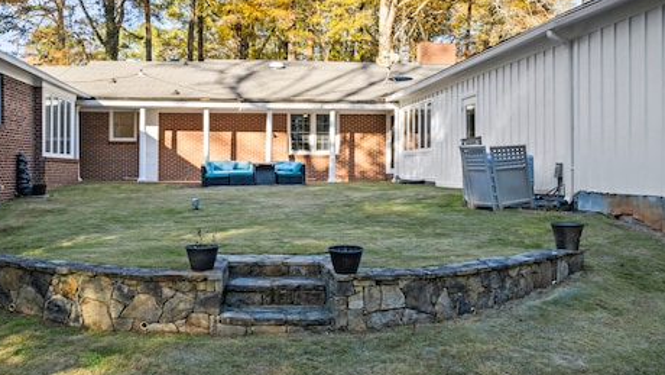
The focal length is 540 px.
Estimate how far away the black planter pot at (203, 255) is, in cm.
437.5
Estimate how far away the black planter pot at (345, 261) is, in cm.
425.4
